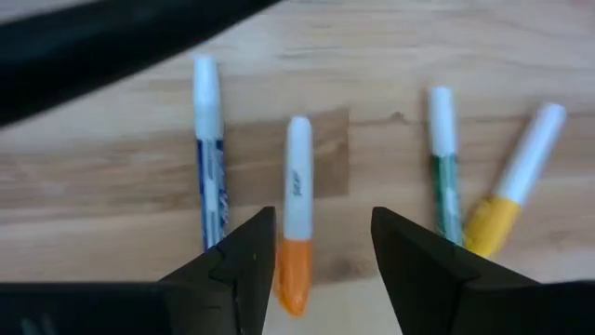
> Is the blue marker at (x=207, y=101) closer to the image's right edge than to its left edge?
No
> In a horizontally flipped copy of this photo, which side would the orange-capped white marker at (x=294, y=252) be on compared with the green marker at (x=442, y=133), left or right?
Right
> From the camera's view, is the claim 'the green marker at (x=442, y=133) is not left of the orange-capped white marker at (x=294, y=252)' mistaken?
No
